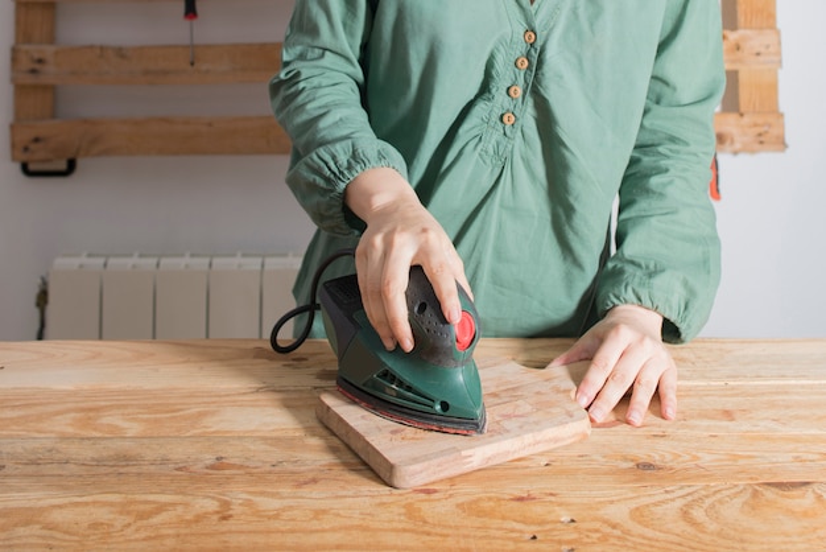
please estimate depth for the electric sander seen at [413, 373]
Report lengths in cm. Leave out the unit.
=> 110.6
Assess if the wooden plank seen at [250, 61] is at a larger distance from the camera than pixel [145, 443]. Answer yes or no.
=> Yes
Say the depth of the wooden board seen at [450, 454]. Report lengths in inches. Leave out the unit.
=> 40.5
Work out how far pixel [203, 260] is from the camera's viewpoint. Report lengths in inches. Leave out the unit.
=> 89.9
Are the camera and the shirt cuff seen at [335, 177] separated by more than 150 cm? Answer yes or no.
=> No
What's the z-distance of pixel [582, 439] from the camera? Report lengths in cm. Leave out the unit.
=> 110.3
